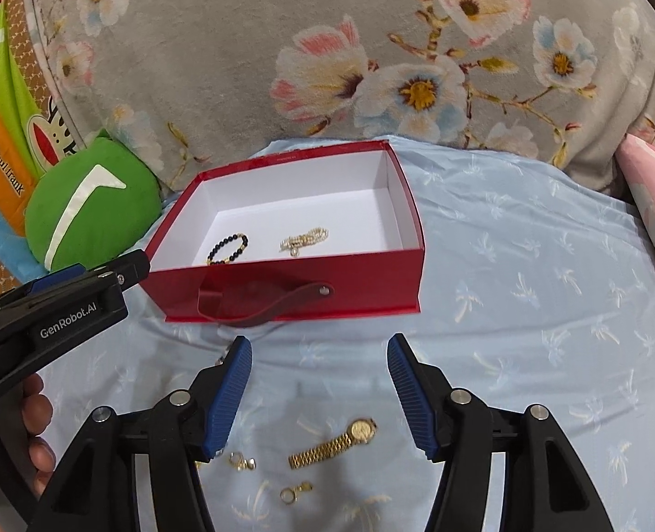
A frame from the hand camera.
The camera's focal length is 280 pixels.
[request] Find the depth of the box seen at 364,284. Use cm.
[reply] 27.1 centimetres.
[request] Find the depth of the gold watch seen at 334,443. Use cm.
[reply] 20.6 centimetres.
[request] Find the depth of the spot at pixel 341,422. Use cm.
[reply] 22.1 centimetres.
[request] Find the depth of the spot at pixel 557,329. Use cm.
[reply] 24.0 centimetres.
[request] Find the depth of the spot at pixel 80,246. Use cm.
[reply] 43.2 centimetres.
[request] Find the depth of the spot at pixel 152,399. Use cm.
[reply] 25.1 centimetres.
